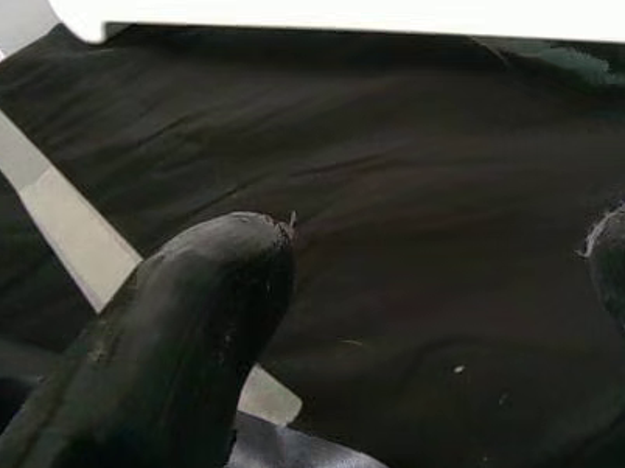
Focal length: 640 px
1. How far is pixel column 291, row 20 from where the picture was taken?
About 35.3 cm.
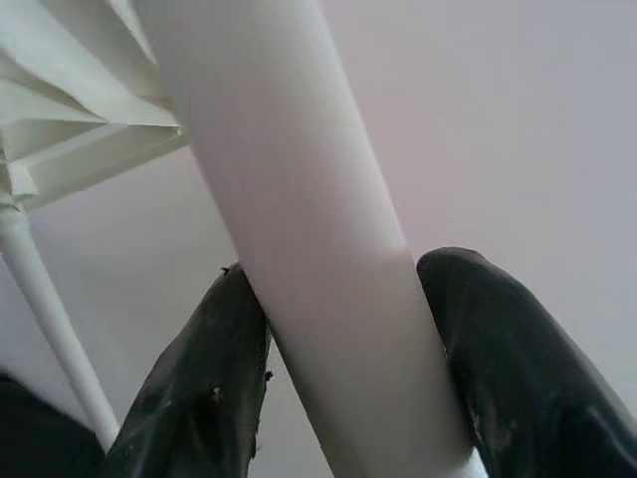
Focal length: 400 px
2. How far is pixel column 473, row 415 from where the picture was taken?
About 6.7 cm.
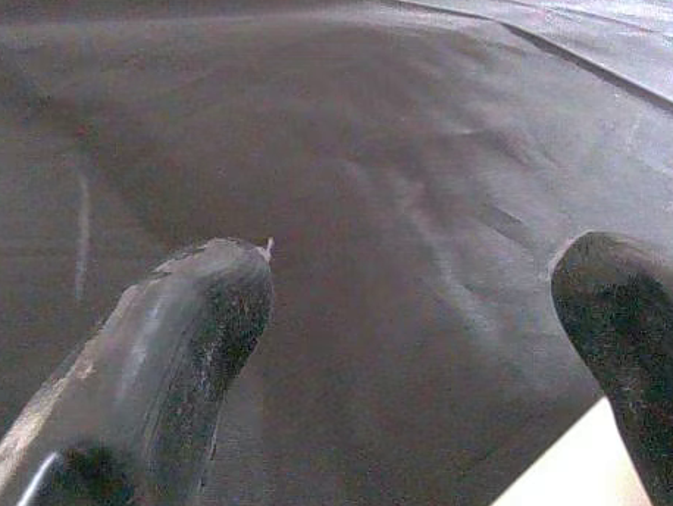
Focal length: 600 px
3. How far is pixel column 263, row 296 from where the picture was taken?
About 9.8 cm.
